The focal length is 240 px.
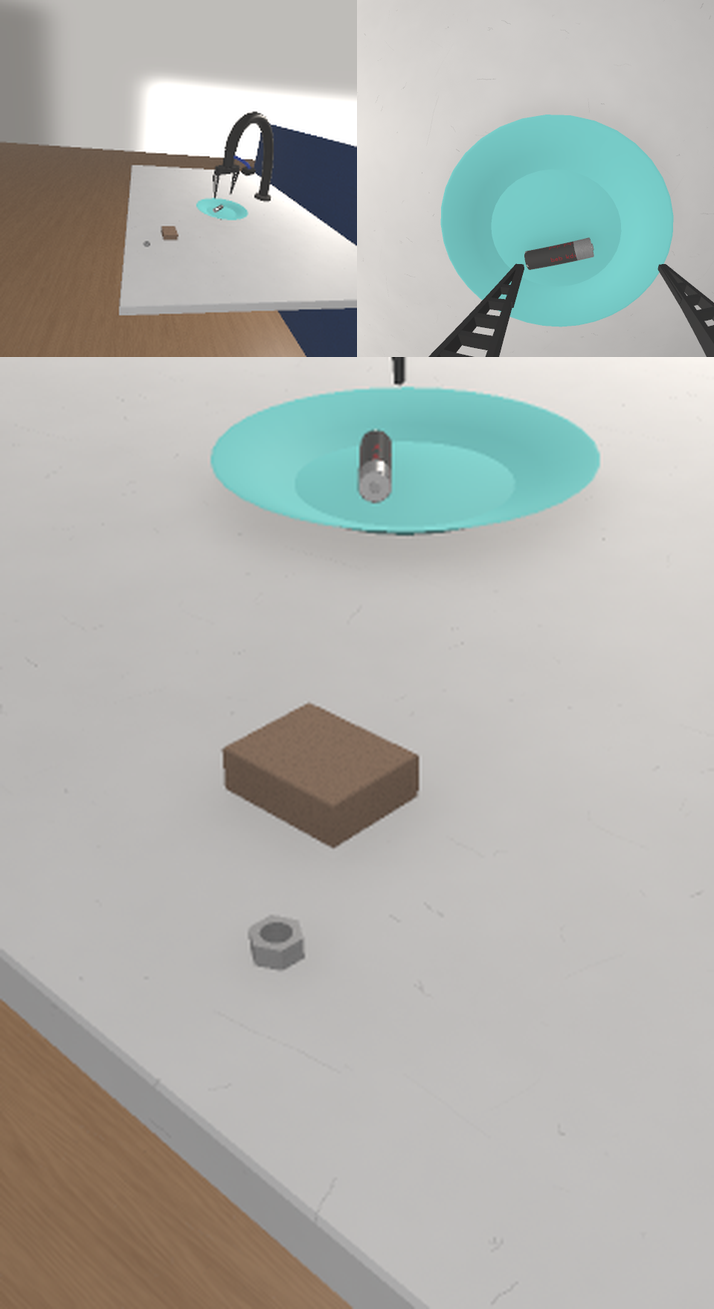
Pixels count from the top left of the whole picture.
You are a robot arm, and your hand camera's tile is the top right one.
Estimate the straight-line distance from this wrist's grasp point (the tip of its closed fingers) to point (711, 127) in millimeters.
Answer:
196

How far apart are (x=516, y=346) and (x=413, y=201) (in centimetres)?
26.1

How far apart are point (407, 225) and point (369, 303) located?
0.811 feet

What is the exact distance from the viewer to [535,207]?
0.784ft

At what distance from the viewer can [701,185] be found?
0.701 ft

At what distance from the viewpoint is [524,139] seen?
8.36 inches

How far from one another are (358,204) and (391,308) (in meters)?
0.196

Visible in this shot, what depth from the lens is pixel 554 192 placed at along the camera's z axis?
233 millimetres

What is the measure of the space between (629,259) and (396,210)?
292 mm

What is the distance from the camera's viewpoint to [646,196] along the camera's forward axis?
209mm

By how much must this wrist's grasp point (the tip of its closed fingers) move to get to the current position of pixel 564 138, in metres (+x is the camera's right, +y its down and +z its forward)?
(-0.013, -0.098, 0.061)

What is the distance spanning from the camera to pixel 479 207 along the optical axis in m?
0.242

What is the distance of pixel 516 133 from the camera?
209mm

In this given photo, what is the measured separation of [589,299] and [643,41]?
0.957ft

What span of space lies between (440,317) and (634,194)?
33.3cm

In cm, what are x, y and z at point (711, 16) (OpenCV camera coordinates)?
(19.4, -18.7, 16.8)

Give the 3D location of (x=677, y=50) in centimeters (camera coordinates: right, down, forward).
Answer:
(14.4, -13.4, 18.7)

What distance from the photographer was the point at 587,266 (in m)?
0.247

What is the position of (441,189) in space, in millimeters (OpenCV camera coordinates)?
(-107, 13, 254)

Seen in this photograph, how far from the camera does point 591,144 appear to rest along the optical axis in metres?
0.206
